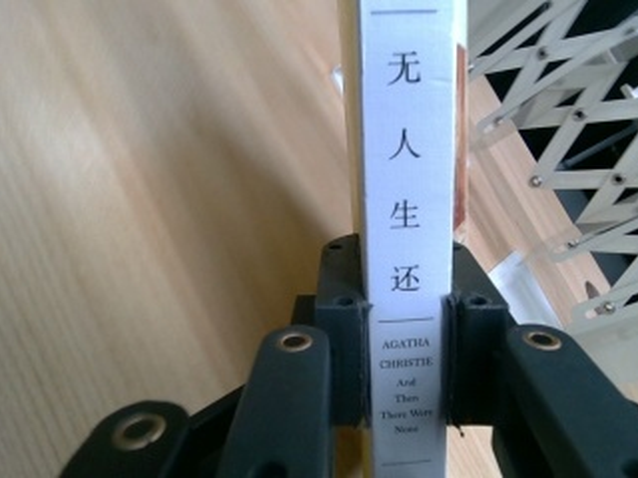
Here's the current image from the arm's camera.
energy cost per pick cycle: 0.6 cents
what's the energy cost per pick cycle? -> 0.6 cents
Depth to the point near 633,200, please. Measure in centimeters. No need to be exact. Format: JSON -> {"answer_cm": 30}
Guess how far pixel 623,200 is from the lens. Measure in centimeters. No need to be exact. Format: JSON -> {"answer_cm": 31}
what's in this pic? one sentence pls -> A black two-fingered gripper is holding a book by its spine, with Chinese and English text on it, above a light wood-grain surface, with a white lattice frame off to the right.
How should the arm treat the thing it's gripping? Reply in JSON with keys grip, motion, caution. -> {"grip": "firm but gentle, on both covers", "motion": "slow and steady", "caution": "don't crush or scuff the covers, and don't let it slip"}
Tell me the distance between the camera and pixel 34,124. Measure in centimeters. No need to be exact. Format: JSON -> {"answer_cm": 15}
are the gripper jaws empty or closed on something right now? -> They're closed on something.
